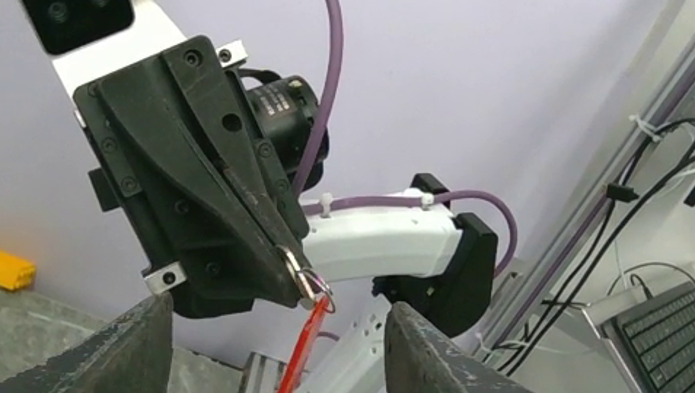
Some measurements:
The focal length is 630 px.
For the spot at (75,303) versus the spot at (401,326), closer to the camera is the spot at (401,326).
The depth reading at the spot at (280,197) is 289 mm.
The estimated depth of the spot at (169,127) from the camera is 248 mm.
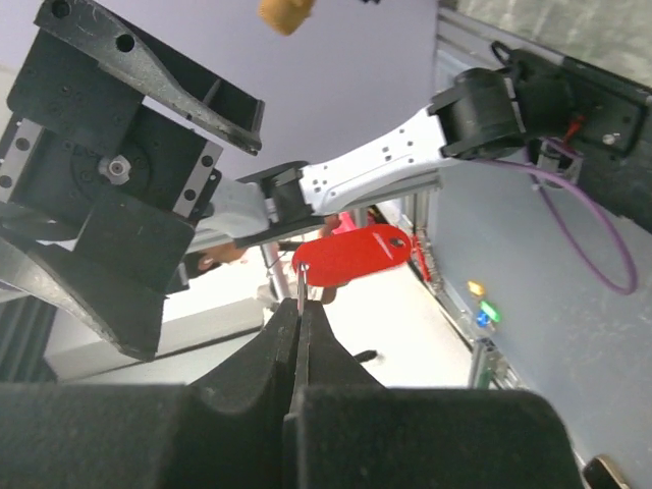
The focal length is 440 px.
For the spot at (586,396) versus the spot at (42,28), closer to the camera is the spot at (42,28).
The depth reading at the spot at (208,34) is 610 mm.
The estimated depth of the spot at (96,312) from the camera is 167 mm.
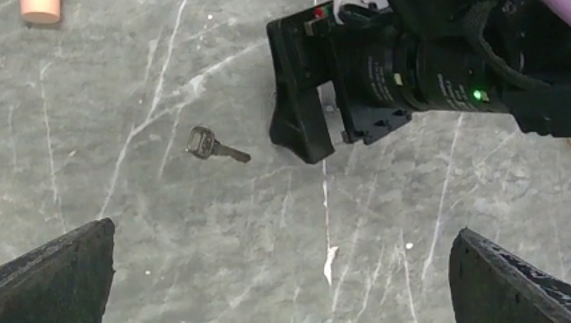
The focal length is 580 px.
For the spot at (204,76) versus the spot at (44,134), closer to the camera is the spot at (44,134).
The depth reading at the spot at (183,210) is 434 mm.
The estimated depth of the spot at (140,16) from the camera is 450 mm.
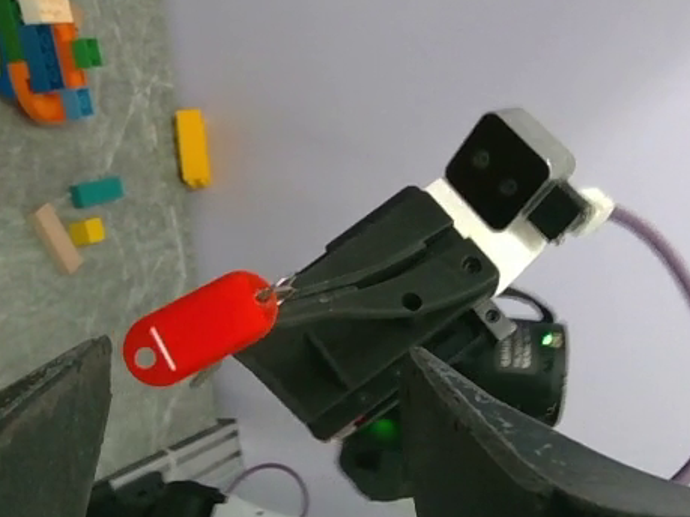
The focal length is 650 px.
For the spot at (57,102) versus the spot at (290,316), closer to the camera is the spot at (290,316).
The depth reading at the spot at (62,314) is 660 mm.
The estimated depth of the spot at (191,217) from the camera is 916 mm.
